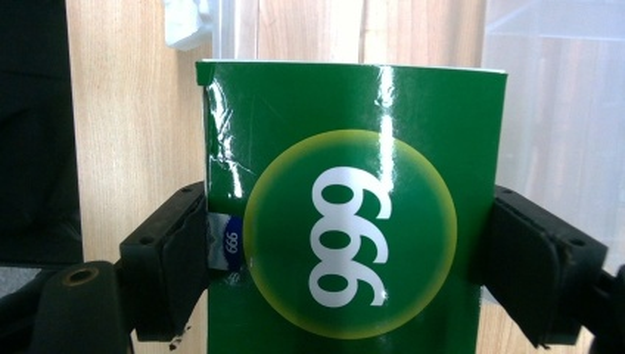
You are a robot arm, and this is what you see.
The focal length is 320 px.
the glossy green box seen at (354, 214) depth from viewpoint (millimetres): 80
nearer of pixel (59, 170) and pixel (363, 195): pixel (363, 195)
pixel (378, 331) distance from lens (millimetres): 85
